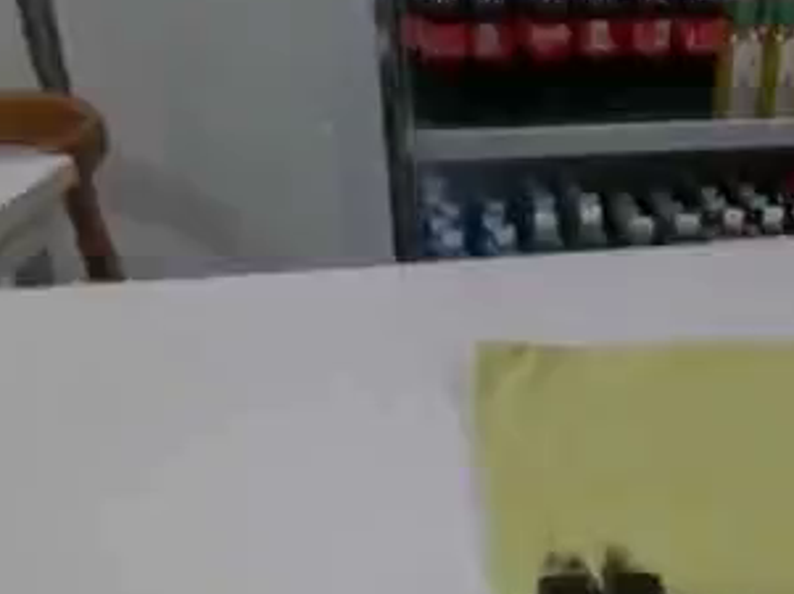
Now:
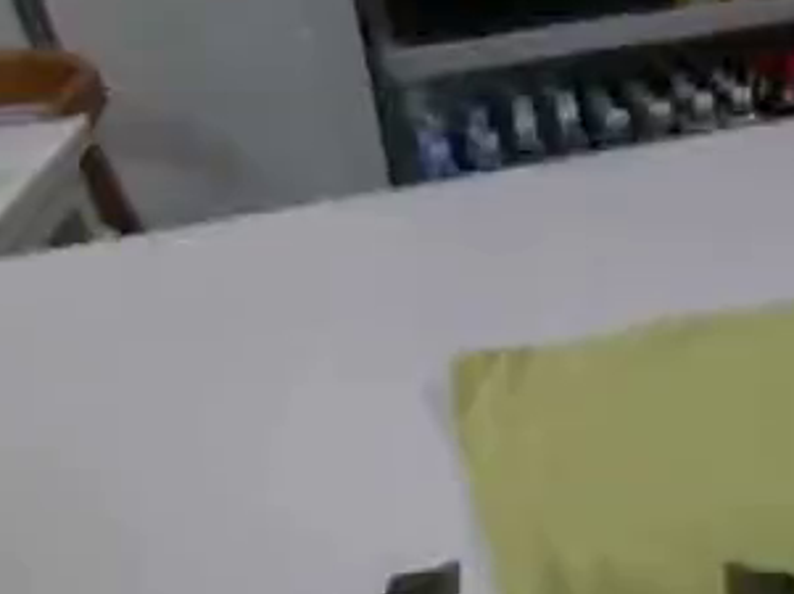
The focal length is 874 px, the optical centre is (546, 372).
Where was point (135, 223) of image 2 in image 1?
[114, 271]
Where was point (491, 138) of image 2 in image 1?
[509, 230]
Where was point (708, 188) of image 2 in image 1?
[778, 298]
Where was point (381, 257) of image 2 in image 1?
[377, 338]
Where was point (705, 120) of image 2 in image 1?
[734, 234]
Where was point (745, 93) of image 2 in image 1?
[777, 213]
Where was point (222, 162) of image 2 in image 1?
[224, 230]
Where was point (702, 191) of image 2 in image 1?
[772, 300]
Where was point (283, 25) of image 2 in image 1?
[305, 99]
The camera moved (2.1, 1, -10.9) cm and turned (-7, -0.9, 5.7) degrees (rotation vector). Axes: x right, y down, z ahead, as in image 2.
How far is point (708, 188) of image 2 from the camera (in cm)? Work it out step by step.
In image 1: (778, 298)
Lens distortion: small
With the camera's turn undone = (778, 298) rotated by (7, 0.9, -5.7) degrees = (783, 164)
Disparity in x = 783 − 708 = 75 px
Pixels from centre = 783 − 546 = 237 px
Depth = (focal length × move right − pixels from centre × move ahead) ÷ disparity = (874 × 2.1 − 237 × (-10.9)) ÷ 75 = (1835.4 − (-2583.3)) ÷ 75 = 4418.7 ÷ 75 = 58.9 cm
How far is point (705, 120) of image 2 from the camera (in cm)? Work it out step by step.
In image 1: (734, 234)
Lens distortion: small
With the camera's turn undone = (734, 234) rotated by (7, 0.9, -5.7) degrees = (733, 102)
Disparity in x = 733 − 705 = 28 px
Pixels from centre = 733 − 546 = 187 px
Depth = (focal length × move right − pixels from centre × move ahead) ÷ disparity = (874 × 2.1 − 187 × (-10.9)) ÷ 28 = (1835.4 − (-2038.3)) ÷ 28 = 3873.7 ÷ 28 = 138.3 cm
